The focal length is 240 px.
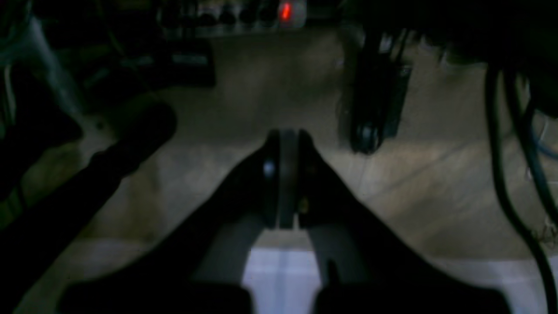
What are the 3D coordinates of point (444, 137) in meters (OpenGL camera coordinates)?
(0.463, 0.063, -0.679)

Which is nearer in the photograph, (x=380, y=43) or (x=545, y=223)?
(x=380, y=43)

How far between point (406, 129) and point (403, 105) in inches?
4.89

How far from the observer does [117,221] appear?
95.0 cm

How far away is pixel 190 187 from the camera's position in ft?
2.736

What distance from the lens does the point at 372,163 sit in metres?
0.738

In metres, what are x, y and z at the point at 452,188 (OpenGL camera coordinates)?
(0.556, -0.094, -0.774)

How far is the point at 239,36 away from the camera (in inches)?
22.19

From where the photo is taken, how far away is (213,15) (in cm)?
48.5

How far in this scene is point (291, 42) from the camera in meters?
0.563

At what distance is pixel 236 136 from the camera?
2.339ft

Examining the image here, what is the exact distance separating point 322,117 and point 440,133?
0.341m

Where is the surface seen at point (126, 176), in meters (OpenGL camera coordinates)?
(-0.401, -0.043, -0.601)

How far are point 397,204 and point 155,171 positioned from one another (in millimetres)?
840

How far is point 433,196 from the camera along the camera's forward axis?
2.623 feet

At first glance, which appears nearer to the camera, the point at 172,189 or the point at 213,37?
the point at 213,37

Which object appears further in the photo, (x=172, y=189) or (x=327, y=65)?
(x=172, y=189)

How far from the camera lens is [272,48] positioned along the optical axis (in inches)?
22.57

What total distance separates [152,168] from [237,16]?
56.7 cm

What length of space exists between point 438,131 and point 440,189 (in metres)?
0.221

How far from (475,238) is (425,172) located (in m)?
0.416
